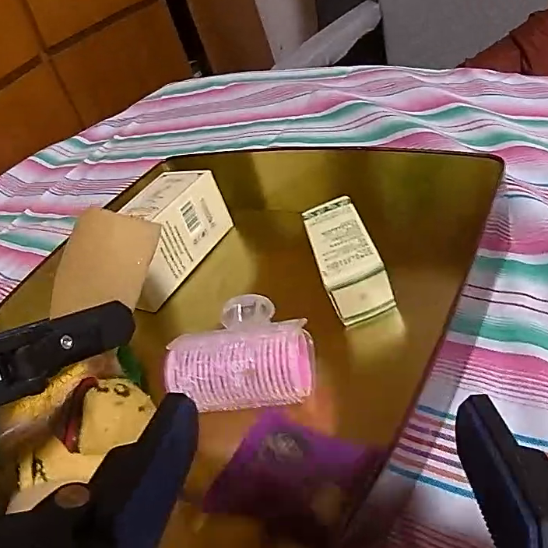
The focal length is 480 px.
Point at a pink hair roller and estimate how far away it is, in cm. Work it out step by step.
Pixel: (239, 367)
Endpoints: (164, 358), (313, 347)
Apparent span = √((313 - 164)² + (358 - 347)²) = 149 px
True span ≈ 6.7 cm
Depth = focal length · true span / apparent span = 480 · 6.7 / 149 = 21.6 cm
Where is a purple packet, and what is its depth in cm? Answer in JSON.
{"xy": [289, 465], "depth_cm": 19.1}
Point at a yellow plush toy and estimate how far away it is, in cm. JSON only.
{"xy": [87, 430], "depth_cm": 15.9}
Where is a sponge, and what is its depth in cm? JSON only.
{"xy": [103, 258], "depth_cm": 20.8}
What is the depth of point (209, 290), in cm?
29.7
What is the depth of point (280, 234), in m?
0.321
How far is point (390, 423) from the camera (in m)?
0.195
